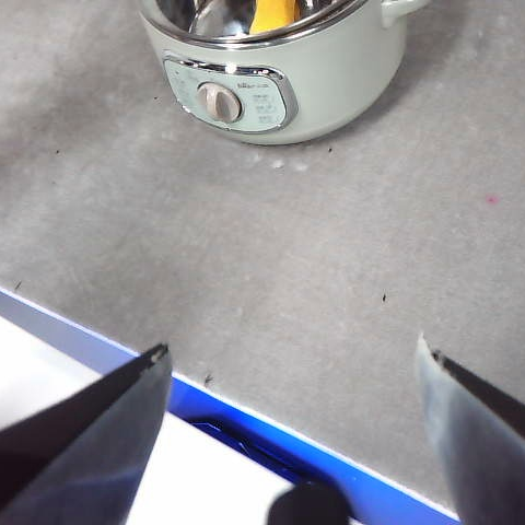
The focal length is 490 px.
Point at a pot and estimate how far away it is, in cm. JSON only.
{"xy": [315, 89], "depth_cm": 41.5}
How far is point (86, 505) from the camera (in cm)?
8.7
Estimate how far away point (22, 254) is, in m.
0.489
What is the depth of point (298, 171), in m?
0.482
